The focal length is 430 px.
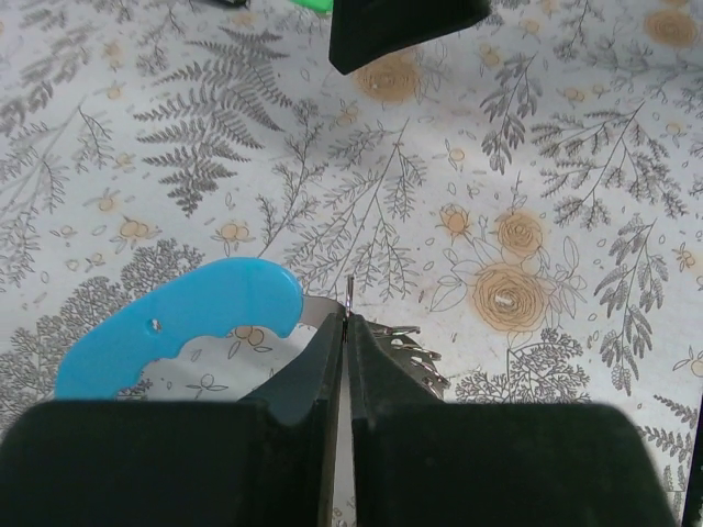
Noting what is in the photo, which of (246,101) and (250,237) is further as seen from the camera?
(246,101)

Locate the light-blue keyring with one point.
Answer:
(176, 324)

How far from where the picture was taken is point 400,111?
0.931 ft

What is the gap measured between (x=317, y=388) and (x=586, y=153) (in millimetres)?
264

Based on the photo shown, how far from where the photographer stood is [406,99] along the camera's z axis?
28.7 centimetres

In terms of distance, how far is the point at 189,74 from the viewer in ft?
0.967

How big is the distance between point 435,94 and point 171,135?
17.7cm

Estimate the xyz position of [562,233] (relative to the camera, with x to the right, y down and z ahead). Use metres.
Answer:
(0.123, -0.021, 0.251)

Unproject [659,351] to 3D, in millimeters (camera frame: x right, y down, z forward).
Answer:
(163, 44, 225)

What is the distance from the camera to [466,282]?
239 mm

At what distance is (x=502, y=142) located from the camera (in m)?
0.275

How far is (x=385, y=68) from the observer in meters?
0.297

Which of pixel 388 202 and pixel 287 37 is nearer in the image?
pixel 388 202

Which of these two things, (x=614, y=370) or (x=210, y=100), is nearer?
(x=614, y=370)

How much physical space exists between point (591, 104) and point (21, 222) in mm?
371

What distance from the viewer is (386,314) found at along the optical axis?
232mm

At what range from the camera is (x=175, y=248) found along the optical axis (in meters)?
0.245

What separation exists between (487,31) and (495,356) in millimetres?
240
